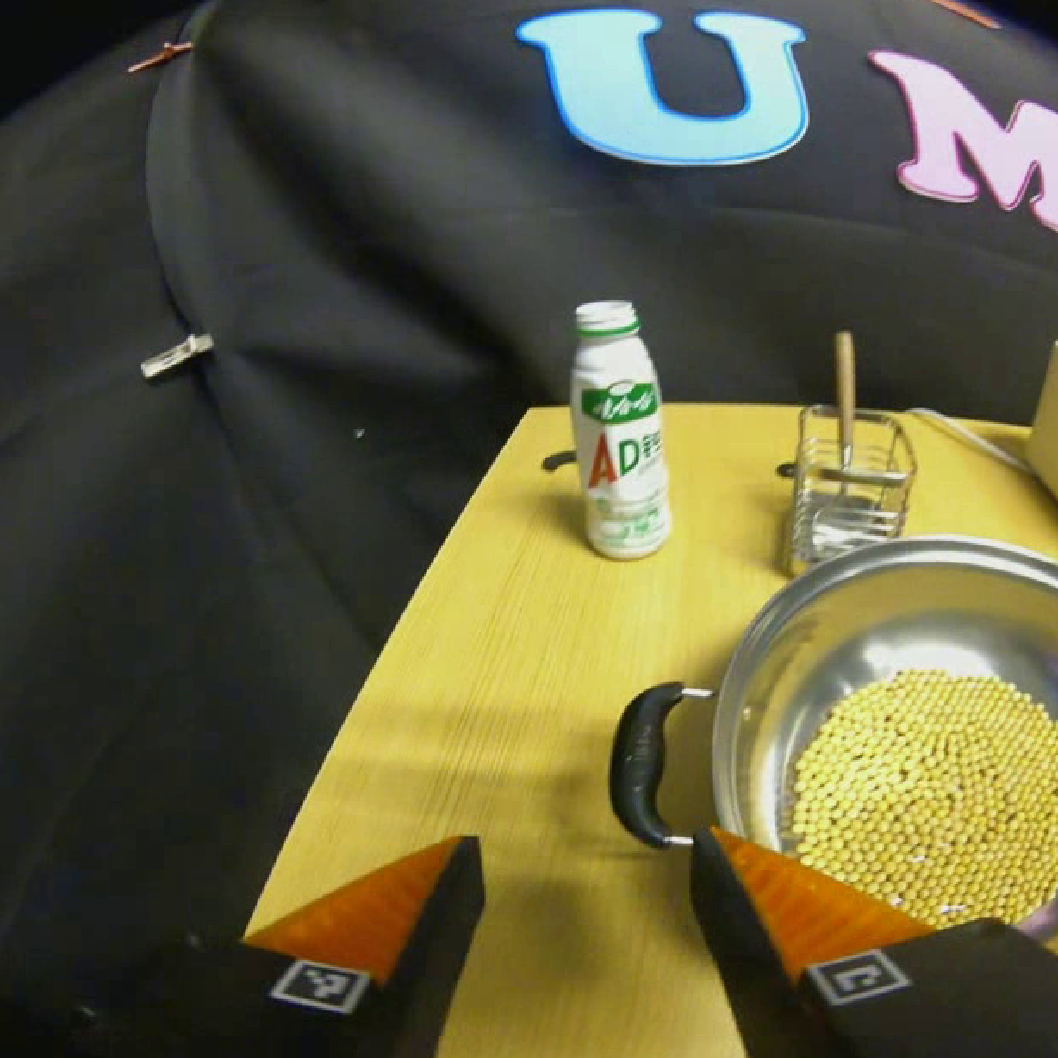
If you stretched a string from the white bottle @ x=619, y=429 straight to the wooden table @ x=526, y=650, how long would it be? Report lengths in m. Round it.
I get 0.16 m.
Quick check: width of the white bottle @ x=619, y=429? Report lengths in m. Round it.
The white bottle @ x=619, y=429: about 0.06 m.
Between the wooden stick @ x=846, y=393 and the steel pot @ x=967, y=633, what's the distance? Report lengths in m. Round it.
Roughly 0.21 m in a straight line.
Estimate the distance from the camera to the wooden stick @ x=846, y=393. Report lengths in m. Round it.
That's 0.34 m.
